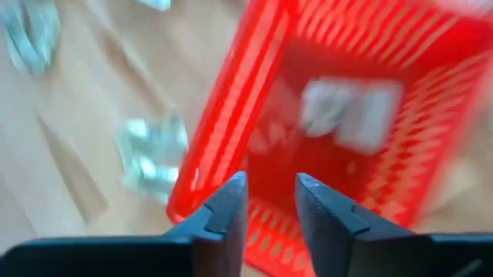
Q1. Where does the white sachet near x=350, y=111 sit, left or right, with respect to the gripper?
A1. right

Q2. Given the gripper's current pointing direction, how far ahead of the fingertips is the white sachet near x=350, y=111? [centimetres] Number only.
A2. 6.6

